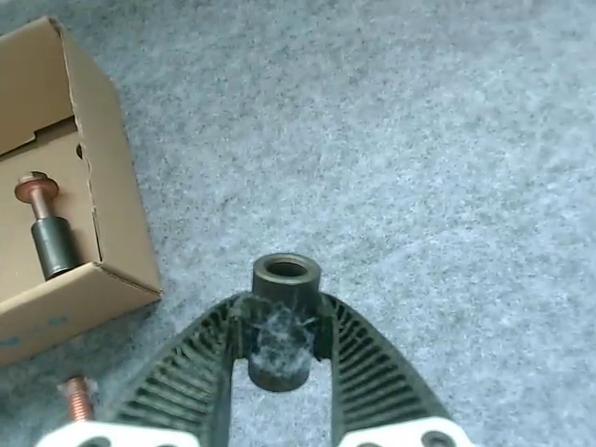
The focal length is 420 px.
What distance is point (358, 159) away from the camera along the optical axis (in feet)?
0.708

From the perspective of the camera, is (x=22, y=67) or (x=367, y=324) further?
(x=22, y=67)

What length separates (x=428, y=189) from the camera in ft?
0.664

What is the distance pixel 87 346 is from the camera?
20.5 centimetres

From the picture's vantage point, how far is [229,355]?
0.335ft

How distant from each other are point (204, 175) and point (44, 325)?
0.337ft

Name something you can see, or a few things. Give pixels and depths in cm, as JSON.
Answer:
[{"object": "black sleeve", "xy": [284, 280], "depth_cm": 10.6}]

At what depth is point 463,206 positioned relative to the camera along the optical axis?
19.6 cm

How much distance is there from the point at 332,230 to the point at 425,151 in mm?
61

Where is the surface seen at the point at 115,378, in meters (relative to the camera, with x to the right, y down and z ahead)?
(-0.090, 0.072, 0.196)

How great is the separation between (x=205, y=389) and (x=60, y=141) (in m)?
0.231

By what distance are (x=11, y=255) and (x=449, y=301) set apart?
0.758 ft

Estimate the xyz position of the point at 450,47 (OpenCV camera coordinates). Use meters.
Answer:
(0.078, -0.096, 0.231)

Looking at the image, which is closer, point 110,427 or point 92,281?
point 110,427

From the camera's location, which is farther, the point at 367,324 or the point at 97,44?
the point at 97,44

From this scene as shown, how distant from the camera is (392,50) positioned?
0.238 metres

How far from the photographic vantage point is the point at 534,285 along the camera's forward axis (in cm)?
17.7

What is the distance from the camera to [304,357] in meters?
0.115
